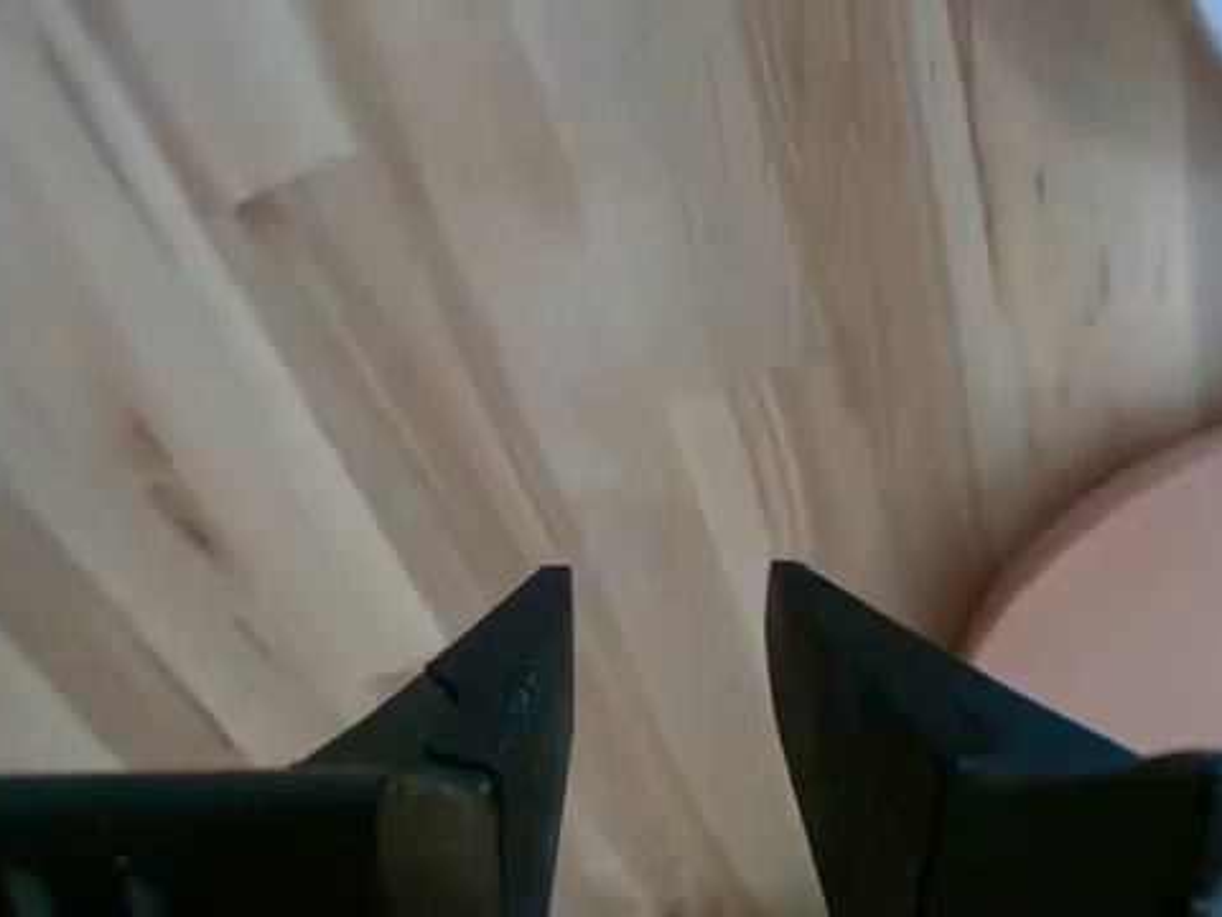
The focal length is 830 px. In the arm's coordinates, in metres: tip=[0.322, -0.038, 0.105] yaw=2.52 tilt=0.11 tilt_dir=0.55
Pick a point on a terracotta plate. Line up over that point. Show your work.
Terracotta plate: pixel (1218, 599)
Going straight down, the gripper lands at: (660, 333)
Offset right in the picture ≈ 0.174 m
Offset up in the picture ≈ -0.083 m
Picture right, in the arm's axes = (cos(yaw), sin(yaw)) = (cos(2.52), sin(2.52)) = (-0.813, 0.582)
Picture up, in the arm's axes = (-sin(yaw), cos(yaw)) = (-0.582, -0.813)
Move = offset right × picture right + offset up × picture up = 0.174 × (-0.813, 0.582) + (-0.083) × (-0.582, -0.813) = (-0.093, 0.169) m
Goal = tip + move = (0.322, -0.038) + (-0.093, 0.169) = (0.229, 0.131) m
Length of the move = √((-0.093)² + 0.169²) = 0.193 m
Lined up already (within 0.02 m)? 0.193 ≥ 0.02, so no
